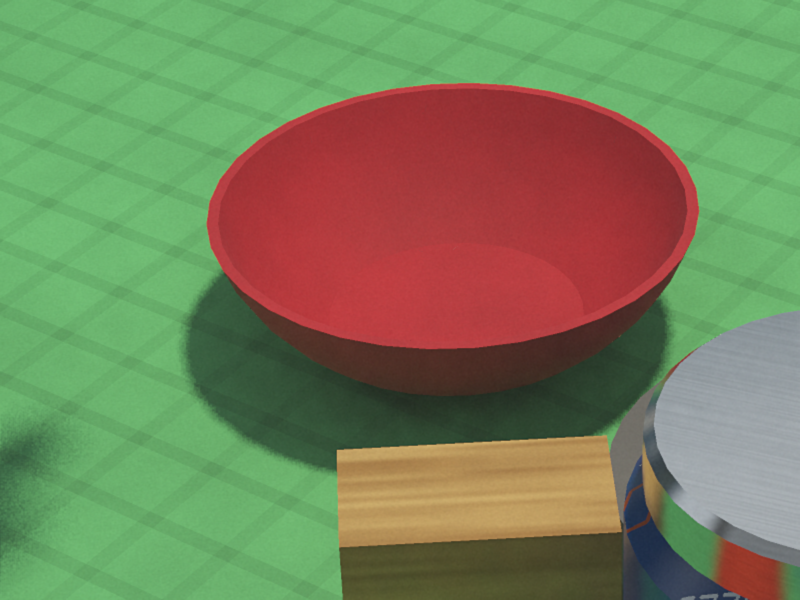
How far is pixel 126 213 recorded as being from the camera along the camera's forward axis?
0.795 meters

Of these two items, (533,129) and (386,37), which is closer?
(533,129)

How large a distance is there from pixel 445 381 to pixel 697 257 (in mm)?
111

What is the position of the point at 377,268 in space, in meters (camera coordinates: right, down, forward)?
(-0.006, -0.009, 0.759)

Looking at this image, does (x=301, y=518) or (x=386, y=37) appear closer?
(x=301, y=518)

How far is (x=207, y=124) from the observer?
834mm

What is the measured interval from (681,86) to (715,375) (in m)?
0.322

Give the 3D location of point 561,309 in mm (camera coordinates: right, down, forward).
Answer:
(42, 2, 739)

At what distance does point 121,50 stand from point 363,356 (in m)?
0.228

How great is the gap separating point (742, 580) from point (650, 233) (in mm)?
251

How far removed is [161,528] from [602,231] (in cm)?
15.3

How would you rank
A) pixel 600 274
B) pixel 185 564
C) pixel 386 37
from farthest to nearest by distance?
pixel 386 37 > pixel 600 274 > pixel 185 564

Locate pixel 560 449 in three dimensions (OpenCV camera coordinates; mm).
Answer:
(35, 33, 612)

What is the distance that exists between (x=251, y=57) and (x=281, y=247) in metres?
0.135

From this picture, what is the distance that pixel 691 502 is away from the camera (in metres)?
0.498

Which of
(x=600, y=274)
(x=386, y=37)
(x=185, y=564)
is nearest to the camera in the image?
(x=185, y=564)

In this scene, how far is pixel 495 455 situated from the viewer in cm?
61.2

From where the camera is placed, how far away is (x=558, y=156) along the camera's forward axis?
0.765 metres

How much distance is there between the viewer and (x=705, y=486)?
1.643 ft

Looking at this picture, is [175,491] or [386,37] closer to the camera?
[175,491]

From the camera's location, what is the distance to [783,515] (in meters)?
0.493

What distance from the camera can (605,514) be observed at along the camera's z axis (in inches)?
23.35

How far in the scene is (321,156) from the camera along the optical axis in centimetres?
76.3
